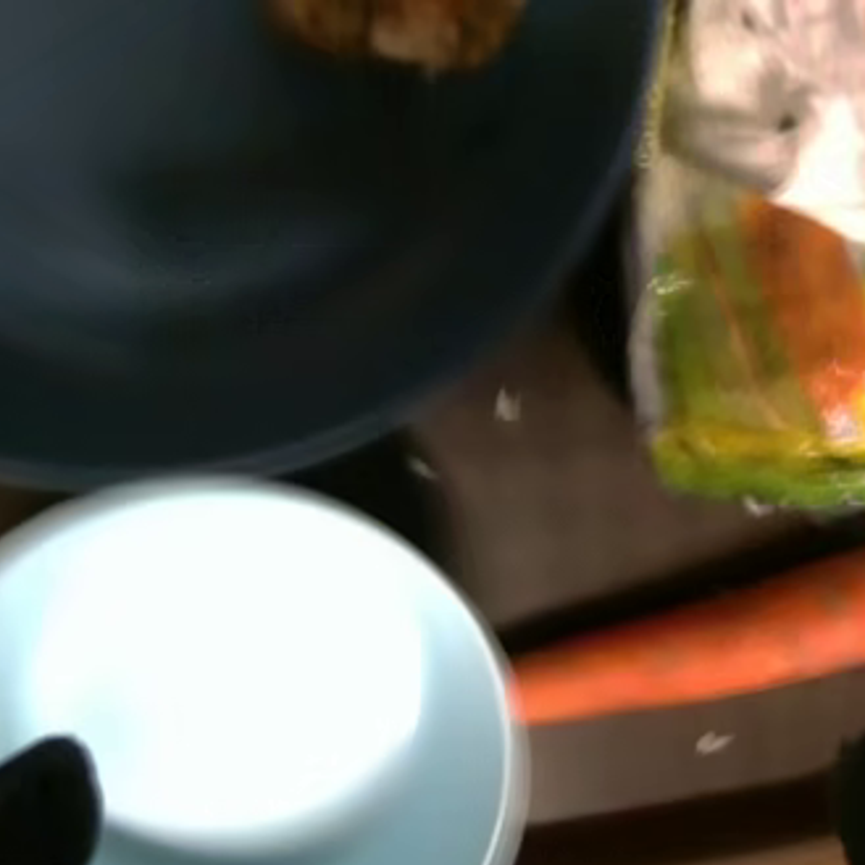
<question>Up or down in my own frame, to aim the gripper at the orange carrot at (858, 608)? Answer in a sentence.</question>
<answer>You'd move down.</answer>
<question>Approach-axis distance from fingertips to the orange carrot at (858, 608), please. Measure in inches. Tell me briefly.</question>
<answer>4.2 inches.</answer>
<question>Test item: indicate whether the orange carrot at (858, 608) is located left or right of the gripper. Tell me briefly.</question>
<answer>Right, that's it.</answer>
